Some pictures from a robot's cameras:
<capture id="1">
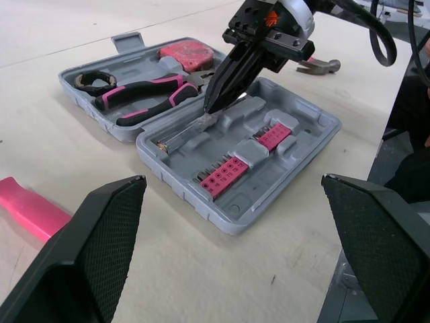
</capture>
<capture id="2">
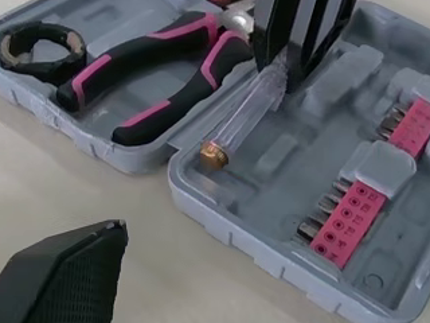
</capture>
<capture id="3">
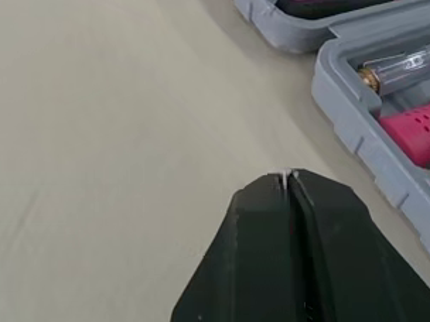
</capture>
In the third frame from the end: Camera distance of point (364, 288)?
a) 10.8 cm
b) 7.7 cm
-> b
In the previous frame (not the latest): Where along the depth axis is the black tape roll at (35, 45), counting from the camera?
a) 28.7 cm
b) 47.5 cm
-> a
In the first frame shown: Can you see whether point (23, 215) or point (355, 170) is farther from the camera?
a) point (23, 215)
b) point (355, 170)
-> b
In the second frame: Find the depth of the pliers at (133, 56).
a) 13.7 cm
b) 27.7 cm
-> b
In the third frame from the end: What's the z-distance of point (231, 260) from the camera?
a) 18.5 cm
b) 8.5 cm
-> a
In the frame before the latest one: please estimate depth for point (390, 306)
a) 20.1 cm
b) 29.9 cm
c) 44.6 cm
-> a
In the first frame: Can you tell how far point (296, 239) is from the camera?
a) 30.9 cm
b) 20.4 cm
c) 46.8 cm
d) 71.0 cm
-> b
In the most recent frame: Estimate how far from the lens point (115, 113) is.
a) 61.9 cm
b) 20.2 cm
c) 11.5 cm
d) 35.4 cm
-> b
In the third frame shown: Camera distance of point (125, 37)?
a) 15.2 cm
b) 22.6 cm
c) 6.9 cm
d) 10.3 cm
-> b
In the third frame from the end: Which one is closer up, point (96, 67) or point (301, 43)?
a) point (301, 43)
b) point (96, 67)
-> a
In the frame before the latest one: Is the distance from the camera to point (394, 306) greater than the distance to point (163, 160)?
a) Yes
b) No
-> b
